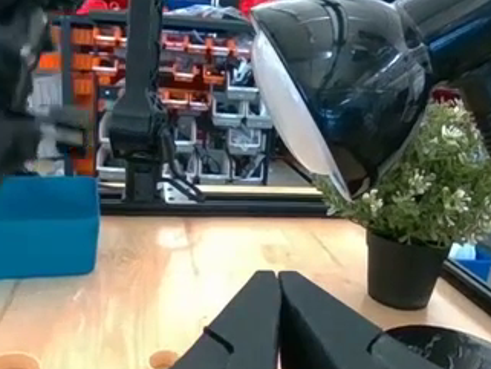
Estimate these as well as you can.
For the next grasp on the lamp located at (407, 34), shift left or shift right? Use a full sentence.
For alignment with the lamp located at (407, 34), the direction of travel is right.

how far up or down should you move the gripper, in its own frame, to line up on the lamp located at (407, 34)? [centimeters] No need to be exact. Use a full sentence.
In the gripper's frame, the lamp located at (407, 34) sits relative to its pointing line, up or down, at 5 cm up.

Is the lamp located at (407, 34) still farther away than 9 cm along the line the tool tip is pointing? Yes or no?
Yes

